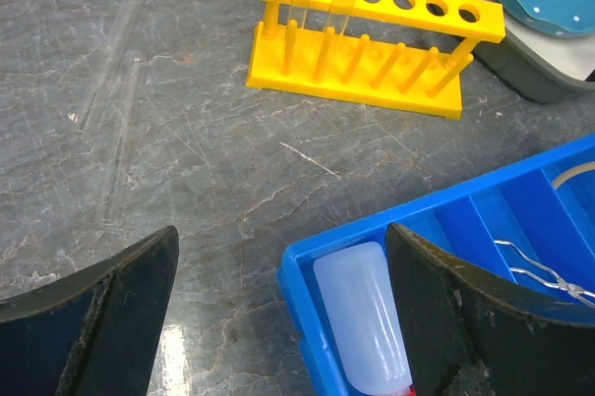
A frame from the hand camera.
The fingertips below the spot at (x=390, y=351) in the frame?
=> No.
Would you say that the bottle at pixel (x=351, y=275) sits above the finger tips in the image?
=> No.
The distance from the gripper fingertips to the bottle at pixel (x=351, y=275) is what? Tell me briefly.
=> The gap from the gripper tips to the bottle at pixel (x=351, y=275) is around 6.3 in.
